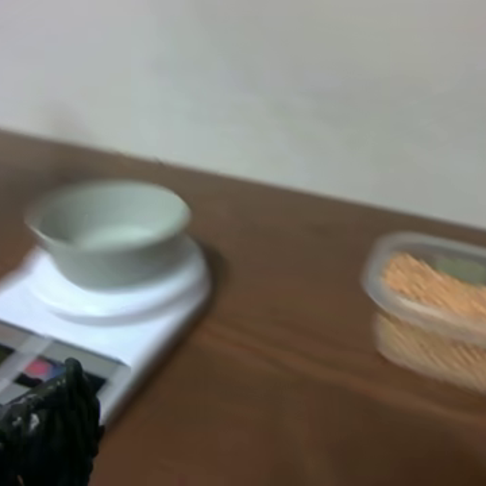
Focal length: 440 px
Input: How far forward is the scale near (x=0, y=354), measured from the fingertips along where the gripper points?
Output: Approximately 17 cm.
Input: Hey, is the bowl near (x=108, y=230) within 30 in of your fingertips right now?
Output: Yes.
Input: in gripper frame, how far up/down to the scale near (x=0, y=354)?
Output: 13 cm down.
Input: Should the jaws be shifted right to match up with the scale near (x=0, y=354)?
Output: No.
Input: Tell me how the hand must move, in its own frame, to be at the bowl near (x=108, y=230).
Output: 18 cm left / 9 cm down / 30 cm forward.
